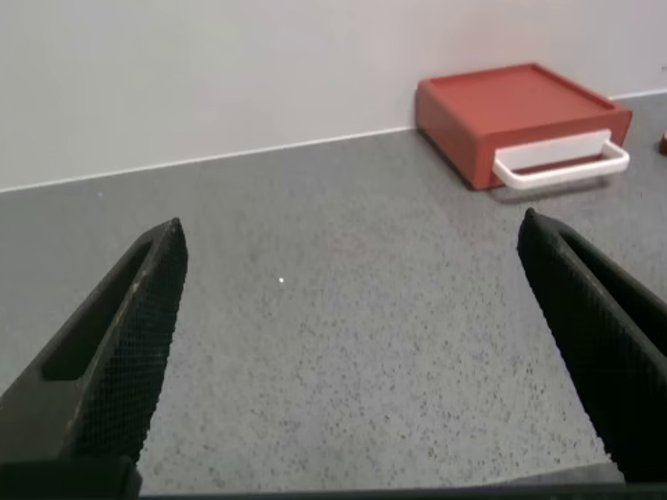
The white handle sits 54.5 cm from the camera.
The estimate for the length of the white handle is 15.6 cm.
